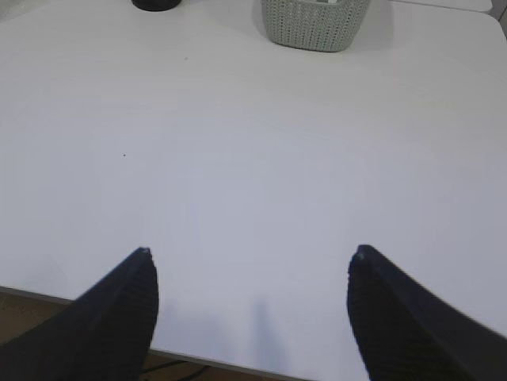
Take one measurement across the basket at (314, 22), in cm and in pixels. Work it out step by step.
Physical size ≈ 13.2 cm
Opposite edges: (264, 26), (360, 26)
Size in the image = 360 - 264 = 96 px
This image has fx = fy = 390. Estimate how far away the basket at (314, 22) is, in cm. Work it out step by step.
Depth = focal length * physical size / size in the image = 390 * 13.2 / 96 = 53.6 cm
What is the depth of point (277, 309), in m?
0.325
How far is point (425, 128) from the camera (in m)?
0.464
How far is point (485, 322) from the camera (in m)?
0.325
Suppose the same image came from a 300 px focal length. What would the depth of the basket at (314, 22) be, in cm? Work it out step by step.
Depth = focal length * physical size / size in the image = 300 * 13.2 / 96 = 41.2 cm
